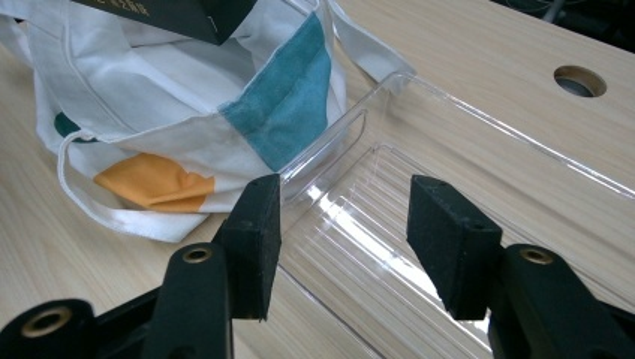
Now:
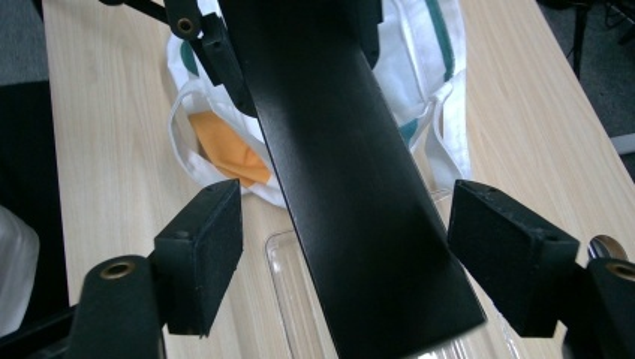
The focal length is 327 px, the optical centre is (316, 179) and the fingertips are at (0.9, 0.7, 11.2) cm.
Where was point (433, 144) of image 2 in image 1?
[349, 36]
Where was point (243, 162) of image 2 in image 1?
[179, 188]
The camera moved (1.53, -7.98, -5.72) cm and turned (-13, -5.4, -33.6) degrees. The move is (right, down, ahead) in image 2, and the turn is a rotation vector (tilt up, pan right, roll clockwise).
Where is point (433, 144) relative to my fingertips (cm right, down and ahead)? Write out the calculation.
In image 1: (349, 36)
Lens distortion: small
Without the rotation = (349, 36) rotated by (13, 5.4, 33.6) degrees = (494, -4)
Parallax in y = -4 − 144 = -148 px
Pixels from centre = -4 − 179 = -183 px
Depth = (focal length × move down − pixels from centre × move ahead) / parallax = (327 × (-7.98) − (-183) × (-5.72)) / (-148) = (-2609.46 − 1046.76) / (-148) = -3656.22 / (-148) = 24.7 cm
Right of the camera = (x − centre x) × depth / focal length = (433 − 316) × 24.7 / 327 = 8.8 cm
Down from the camera = (y − centre y) × depth / focal length = (144 − 179) × 24.7 / 327 = -2.6 cm
From the fingertips = (right, down, depth) − fingertips = (8.8, -2.6, 24.7) − (0.9, 0.7, 11.2) = (7.9, -3.3, 13.5) cm
Between the fingers? no
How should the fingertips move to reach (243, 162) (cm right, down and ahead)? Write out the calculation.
In image 1: (179, 188)
Lens distortion: small
Without the rotation = (179, 188) rotated by (13, 5.4, 33.6) degrees = (246, 48)
Parallax in y = 48 − 162 = -114 px
Pixels from centre = 48 − 179 = -131 px
Depth = (focal length × move down − pixels from centre × move ahead) / parallax = (327 × (-7.98) − (-131) × (-5.72)) / (-114) = (-2609.46 − 749.32) / (-114) = -3358.78 / (-114) = 29.5 cm
Right of the camera = (x − centre x) × depth / focal length = (243 − 316) × 29.5 / 327 = -6.6 cm
Down from the camera = (y − centre y) × depth / focal length = (162 − 179) × 29.5 / 327 = -1.5 cm
From the fingertips = (right, down, depth) − fingertips = (-6.6, -1.5, 29.5) − (0.9, 0.7, 11.2) = (-7.5, -2.2, 18.3) cm
Between the fingers? no
